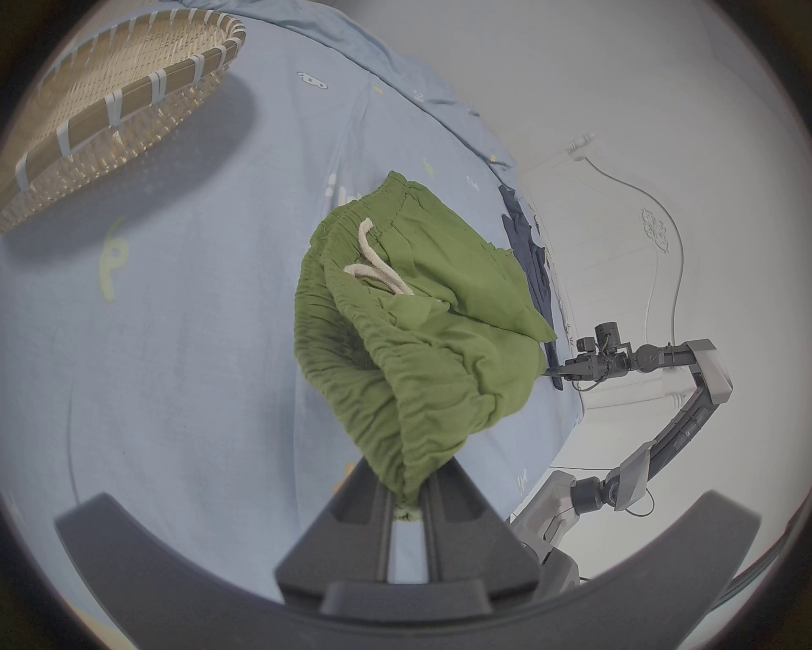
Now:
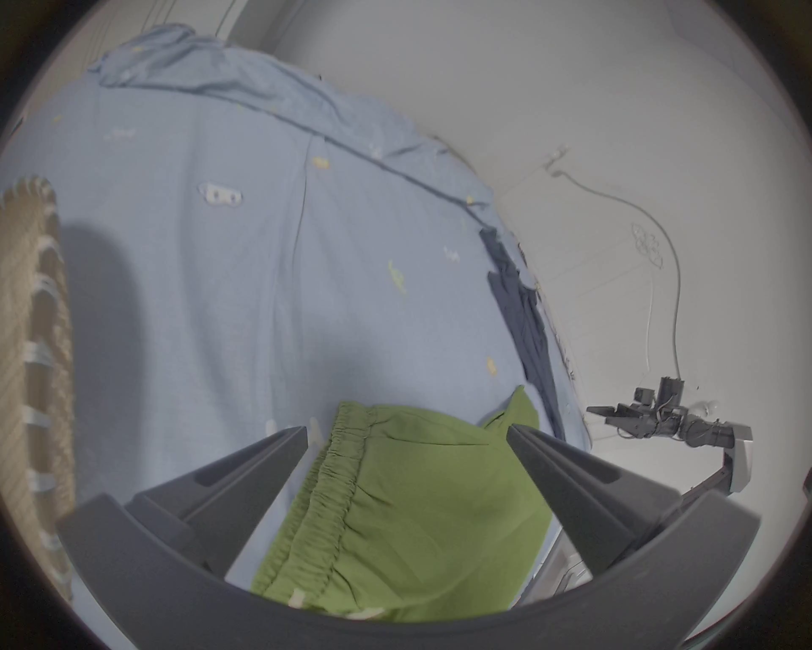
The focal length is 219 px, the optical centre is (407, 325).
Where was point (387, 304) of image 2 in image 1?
[421, 176]
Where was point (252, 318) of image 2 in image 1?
[332, 135]
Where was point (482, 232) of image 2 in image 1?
[501, 188]
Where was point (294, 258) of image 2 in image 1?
[361, 125]
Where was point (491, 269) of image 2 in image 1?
[506, 214]
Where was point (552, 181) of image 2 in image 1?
[574, 165]
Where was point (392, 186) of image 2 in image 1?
[429, 123]
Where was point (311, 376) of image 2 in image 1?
[366, 177]
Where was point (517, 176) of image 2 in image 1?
[542, 156]
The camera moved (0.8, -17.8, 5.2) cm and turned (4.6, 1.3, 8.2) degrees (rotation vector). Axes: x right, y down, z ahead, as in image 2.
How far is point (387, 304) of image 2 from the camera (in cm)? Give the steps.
Same point in image 1: (421, 176)
Lens distortion: too large to triangulate
Estimated depth ≈ 26.2 cm
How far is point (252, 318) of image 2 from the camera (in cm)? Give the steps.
Same point in image 1: (332, 135)
Lens distortion: too large to triangulate
Estimated depth ≈ 15.4 cm
